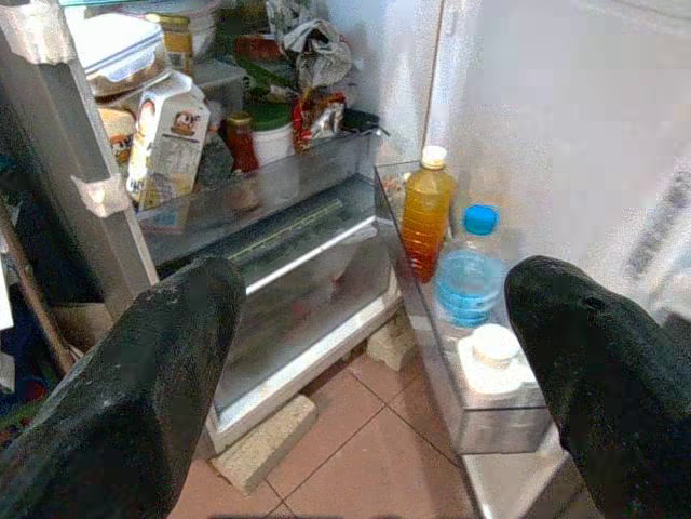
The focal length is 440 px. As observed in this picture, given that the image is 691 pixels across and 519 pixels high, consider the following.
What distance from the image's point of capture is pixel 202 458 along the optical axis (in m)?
0.832

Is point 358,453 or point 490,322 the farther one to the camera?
point 358,453

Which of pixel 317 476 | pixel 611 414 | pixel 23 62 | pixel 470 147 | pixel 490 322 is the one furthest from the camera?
pixel 317 476

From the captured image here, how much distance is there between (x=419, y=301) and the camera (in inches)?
20.23

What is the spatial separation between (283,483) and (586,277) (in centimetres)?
85.0

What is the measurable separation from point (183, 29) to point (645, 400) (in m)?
0.710

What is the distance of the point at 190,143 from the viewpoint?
61.3cm

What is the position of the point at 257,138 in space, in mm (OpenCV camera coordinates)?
(-147, -195, 708)

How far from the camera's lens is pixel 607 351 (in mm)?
68

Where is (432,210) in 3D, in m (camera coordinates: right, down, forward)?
(0.102, -0.062, 0.543)

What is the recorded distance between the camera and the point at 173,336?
67mm

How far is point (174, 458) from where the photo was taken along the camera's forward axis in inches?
2.65

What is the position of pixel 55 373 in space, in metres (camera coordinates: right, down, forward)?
(-0.487, 0.185, 0.731)

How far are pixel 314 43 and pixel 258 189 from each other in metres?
0.257

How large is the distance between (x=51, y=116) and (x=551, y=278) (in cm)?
42.9

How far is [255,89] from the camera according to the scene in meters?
0.705

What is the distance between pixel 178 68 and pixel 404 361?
72.0 centimetres

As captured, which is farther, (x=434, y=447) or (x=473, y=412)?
(x=434, y=447)

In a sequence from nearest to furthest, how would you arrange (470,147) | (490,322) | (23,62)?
(23,62), (490,322), (470,147)

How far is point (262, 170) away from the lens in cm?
72.8

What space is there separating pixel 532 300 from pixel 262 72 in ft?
2.420

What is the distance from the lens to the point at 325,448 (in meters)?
0.868

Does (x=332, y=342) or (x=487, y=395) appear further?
(x=332, y=342)
